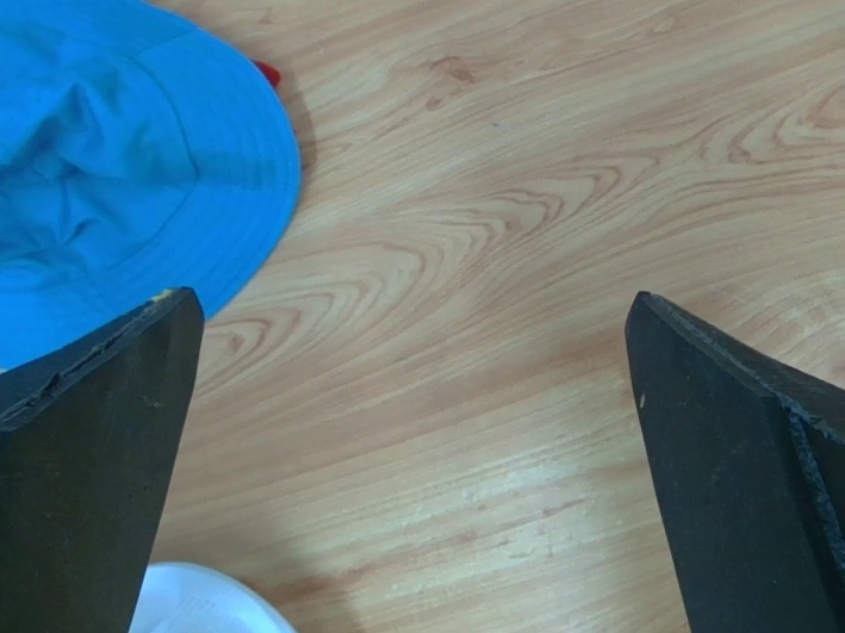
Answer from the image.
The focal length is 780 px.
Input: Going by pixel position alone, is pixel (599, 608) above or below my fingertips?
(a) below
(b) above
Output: a
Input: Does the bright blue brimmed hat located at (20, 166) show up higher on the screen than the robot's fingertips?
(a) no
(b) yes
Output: b
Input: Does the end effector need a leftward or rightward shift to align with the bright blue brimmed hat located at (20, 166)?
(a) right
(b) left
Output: b
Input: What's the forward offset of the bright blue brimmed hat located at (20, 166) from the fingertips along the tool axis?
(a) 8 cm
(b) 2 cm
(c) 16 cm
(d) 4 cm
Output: c
